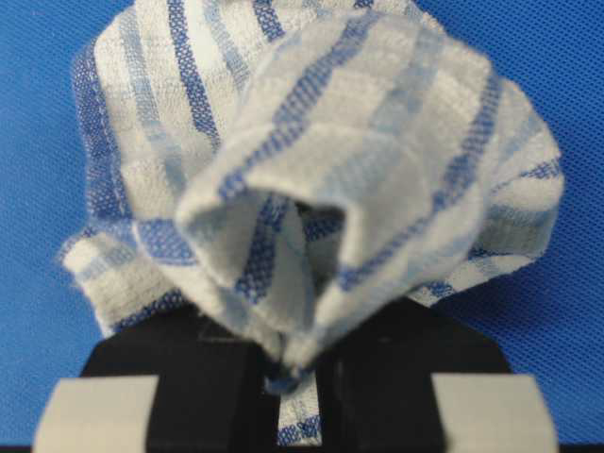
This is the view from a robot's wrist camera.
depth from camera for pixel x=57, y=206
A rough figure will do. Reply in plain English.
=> Depth: 17 cm.
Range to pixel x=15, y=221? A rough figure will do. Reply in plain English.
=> Pixel x=15, y=221 sits about 17 cm away.
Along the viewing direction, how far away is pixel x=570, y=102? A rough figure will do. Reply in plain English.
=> The depth is 15 cm.
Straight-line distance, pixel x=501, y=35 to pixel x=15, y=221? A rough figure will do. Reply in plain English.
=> approx 14 cm
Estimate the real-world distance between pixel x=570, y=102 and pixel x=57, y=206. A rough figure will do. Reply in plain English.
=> Roughly 14 cm.
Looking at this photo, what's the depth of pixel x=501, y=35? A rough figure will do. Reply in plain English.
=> Looks like 16 cm.
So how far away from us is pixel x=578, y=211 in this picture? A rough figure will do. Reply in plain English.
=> Its depth is about 16 cm.
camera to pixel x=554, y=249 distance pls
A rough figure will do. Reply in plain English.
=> Somewhere near 16 cm.
